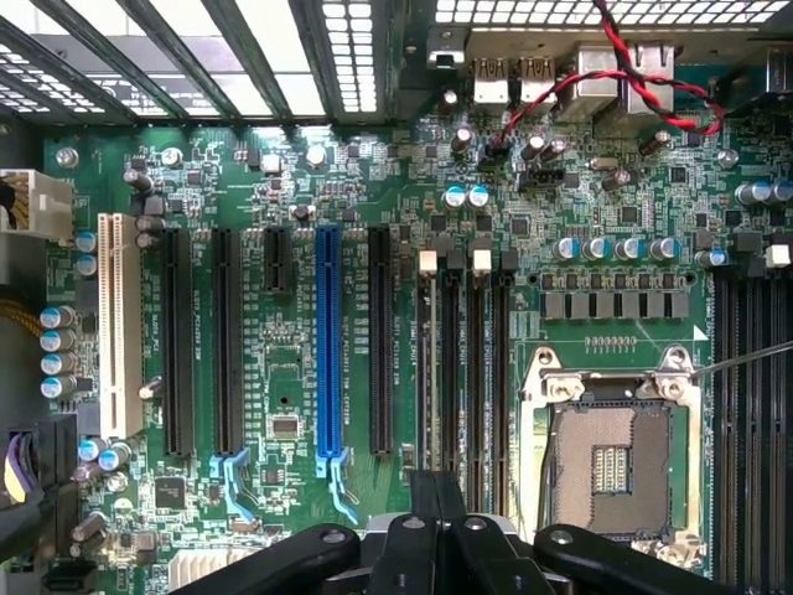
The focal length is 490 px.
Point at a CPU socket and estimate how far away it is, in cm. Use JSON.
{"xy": [610, 465], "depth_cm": 20.2}
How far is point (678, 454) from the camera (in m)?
0.203
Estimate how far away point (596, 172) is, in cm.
20.1
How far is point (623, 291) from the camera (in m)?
0.198
